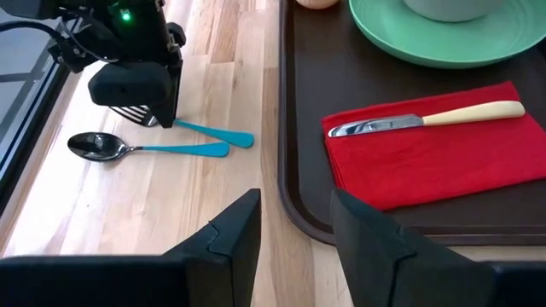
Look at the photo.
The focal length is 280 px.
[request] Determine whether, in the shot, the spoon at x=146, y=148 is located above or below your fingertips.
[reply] In the shot, the spoon at x=146, y=148 is above the fingertips.
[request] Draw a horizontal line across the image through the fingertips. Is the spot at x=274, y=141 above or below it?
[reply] The spot at x=274, y=141 appears above the fingertips in the image.
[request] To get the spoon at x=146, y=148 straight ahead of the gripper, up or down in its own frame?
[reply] You'd move down.
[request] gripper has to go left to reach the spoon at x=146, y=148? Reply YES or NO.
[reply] YES
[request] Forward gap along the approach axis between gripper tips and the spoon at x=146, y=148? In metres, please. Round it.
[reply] I'd say 0.23 metres.
